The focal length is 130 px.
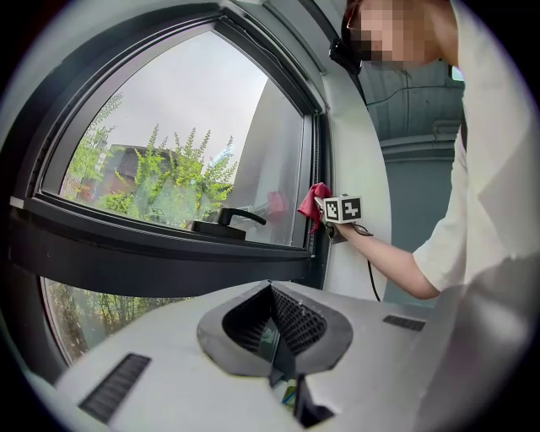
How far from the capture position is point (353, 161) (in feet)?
1.524

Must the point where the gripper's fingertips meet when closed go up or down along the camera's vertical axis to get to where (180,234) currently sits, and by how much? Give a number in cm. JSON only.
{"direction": "up", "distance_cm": 2.9}

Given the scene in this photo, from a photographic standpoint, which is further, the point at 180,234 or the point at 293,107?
the point at 293,107

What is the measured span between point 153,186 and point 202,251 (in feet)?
0.582

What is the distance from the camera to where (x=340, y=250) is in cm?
43.3

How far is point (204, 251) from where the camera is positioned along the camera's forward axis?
0.176 m

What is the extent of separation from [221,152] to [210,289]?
0.333 m

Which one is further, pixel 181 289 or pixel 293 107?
pixel 293 107

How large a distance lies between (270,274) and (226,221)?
0.168m

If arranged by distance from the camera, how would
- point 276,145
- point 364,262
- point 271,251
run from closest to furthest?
point 271,251, point 364,262, point 276,145

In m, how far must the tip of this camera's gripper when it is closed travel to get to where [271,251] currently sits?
0.182

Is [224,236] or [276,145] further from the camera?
[276,145]

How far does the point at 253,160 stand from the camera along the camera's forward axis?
41.0cm

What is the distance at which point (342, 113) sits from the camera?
528 mm

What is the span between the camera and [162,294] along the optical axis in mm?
132

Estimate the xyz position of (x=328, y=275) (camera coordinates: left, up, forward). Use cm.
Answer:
(-23.2, -22.1, 43.8)

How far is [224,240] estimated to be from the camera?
22.0 centimetres

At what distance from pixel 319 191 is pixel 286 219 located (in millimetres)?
180

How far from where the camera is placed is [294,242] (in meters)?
0.483

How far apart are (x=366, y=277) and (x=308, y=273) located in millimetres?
213

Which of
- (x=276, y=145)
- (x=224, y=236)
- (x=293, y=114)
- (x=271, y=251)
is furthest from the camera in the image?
(x=293, y=114)

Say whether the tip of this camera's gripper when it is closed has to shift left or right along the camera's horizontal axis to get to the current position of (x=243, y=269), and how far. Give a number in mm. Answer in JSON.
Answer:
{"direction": "left", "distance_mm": 57}

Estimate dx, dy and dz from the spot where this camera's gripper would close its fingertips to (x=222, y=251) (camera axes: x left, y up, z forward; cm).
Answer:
(8.3, -0.1, 8.9)

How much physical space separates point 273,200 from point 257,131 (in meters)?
0.272

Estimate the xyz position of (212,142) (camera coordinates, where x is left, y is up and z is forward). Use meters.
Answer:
(0.148, 0.202, 0.292)

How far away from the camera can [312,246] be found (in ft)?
1.472

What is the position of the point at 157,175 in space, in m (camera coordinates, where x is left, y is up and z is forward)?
(0.228, 0.087, 0.205)
